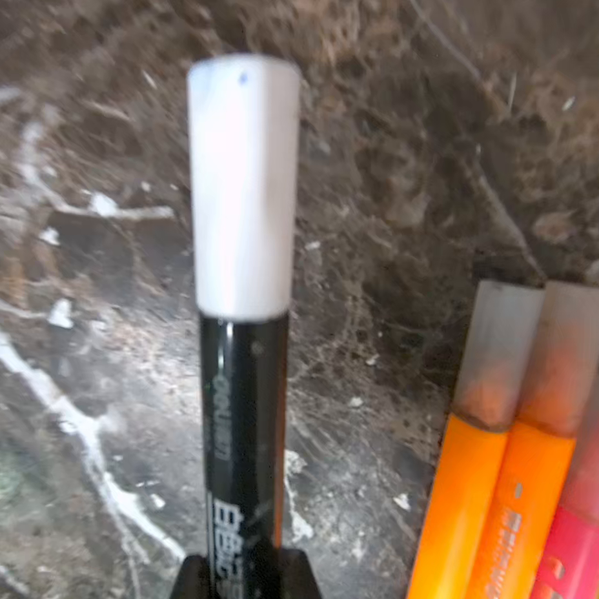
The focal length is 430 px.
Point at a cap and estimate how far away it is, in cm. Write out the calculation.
Position in the image: (507, 304)
Opposite edges: (480, 424), (512, 285)
Span in the image = sqrt((512 - 480)^2 + (424 - 285)^2) = 143 px
Actual span ≈ 3.5 cm
Depth = focal length * actual span / span in the image = 430 * 3.5 / 143 = 10.5 cm
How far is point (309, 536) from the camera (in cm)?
14.7
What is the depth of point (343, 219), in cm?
12.5
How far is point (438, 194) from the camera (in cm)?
11.9
